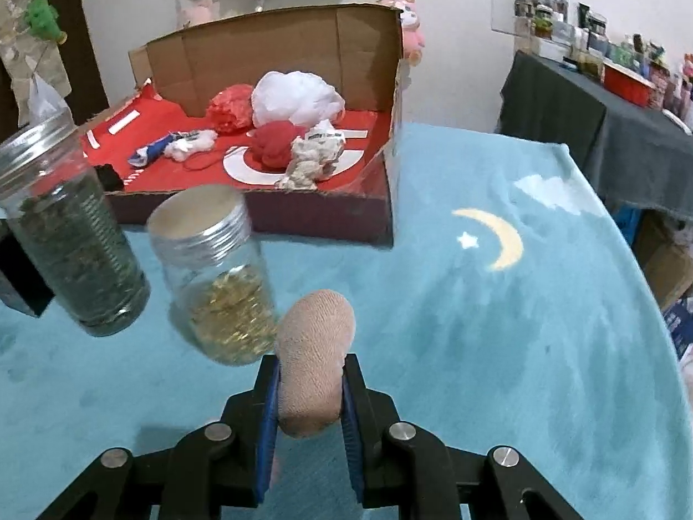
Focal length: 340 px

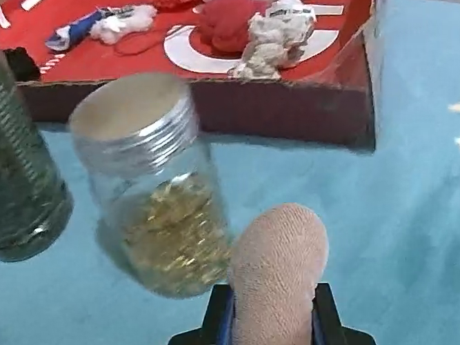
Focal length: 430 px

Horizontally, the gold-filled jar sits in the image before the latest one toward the left.
